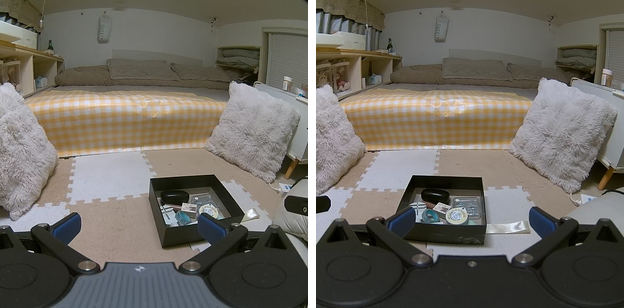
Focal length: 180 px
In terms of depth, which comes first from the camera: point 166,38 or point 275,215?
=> point 275,215
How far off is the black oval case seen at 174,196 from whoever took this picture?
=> 458 millimeters
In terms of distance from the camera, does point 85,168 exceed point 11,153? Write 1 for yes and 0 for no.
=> 1
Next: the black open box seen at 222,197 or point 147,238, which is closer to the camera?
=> point 147,238
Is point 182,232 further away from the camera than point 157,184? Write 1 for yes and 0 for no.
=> 0
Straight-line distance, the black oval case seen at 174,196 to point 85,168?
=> 353 millimeters
